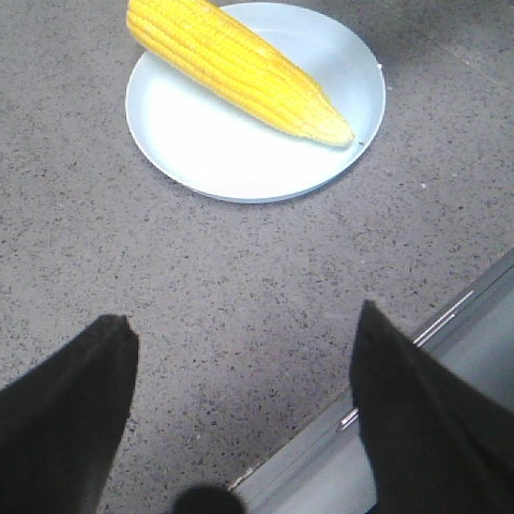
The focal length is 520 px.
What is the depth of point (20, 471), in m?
0.071
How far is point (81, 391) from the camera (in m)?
0.090
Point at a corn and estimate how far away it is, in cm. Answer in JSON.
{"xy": [203, 42], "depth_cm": 35.1}
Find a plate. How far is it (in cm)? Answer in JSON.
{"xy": [217, 150], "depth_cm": 36.8}
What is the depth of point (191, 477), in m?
0.271
